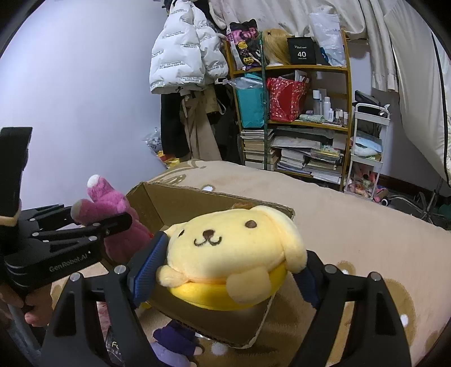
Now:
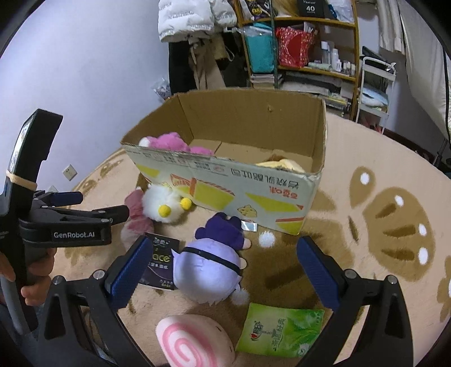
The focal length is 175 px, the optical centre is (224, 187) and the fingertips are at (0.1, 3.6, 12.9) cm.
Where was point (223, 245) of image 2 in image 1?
[174, 353]
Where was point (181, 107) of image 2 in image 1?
[147, 194]
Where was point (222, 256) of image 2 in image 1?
[171, 363]
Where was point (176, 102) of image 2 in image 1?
[142, 189]
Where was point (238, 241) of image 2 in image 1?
[188, 349]
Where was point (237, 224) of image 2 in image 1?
[190, 333]
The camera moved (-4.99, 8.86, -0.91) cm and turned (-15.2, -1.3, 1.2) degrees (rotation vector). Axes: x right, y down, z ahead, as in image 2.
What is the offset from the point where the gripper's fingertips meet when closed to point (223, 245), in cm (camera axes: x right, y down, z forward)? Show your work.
Same point in image 1: (174, 353)
Lens distortion: too large to triangulate
Depth: about 17.2 cm
Right of the camera: about -0.1 cm
Down from the camera: about 6.0 cm
From the fingertips = (right, down, depth) - fingertips = (-0.1, 6.0, 17.2) - (0.1, 3.6, 12.9) = (-0.2, 2.4, 4.3) cm
Would closing now pinch that exact spot? no
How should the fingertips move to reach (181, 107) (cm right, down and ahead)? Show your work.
Same point in image 1: (147, 194)
Lens distortion: too large to triangulate
Depth: about 29.2 cm
Right of the camera: about -8.0 cm
Down from the camera: about -14.8 cm
From the fingertips = (right, down, depth) - fingertips = (-8.0, -14.8, 29.2) - (0.1, 3.6, 12.9) = (-8.1, -18.4, 16.3) cm
Would closing now pinch that exact spot? no
